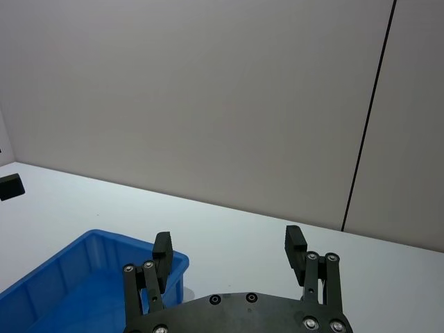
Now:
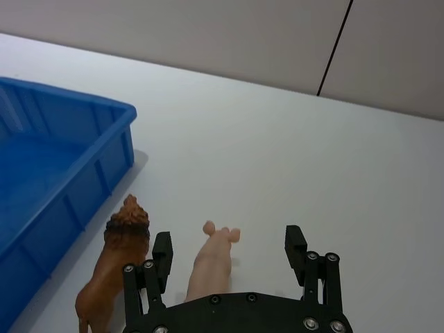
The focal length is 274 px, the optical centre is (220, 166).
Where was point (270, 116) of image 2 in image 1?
hidden
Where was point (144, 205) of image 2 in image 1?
out of view
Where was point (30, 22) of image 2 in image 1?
[110, 171]
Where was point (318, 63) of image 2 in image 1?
[337, 204]
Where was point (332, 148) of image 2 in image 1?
[357, 288]
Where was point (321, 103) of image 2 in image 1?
[344, 237]
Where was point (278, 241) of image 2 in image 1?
out of view
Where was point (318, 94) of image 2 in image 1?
[342, 230]
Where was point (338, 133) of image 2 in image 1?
[362, 271]
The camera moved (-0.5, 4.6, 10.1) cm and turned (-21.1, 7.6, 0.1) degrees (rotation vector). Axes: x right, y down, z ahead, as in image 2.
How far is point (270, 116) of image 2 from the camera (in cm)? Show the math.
Same point in image 1: hidden, so can't triangulate
Estimated depth ≈ 43.3 cm
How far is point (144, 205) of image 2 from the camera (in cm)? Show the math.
Same point in image 1: out of view, so can't triangulate
Estimated depth ≈ 28.9 cm
